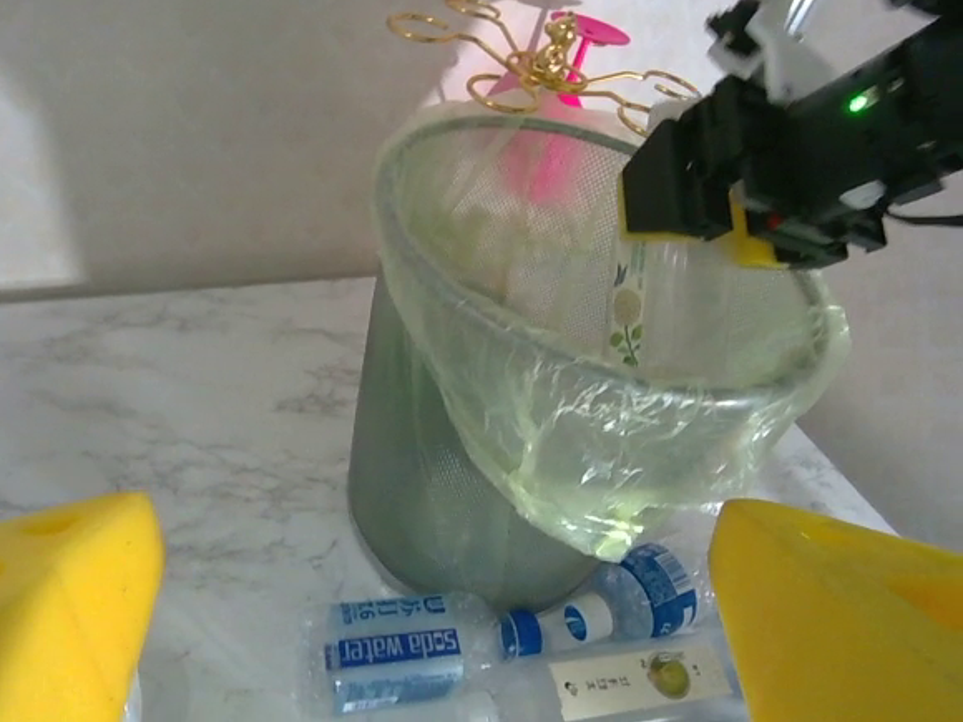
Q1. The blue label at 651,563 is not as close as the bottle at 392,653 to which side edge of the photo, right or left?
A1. Left.

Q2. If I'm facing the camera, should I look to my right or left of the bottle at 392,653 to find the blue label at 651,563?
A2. Left.

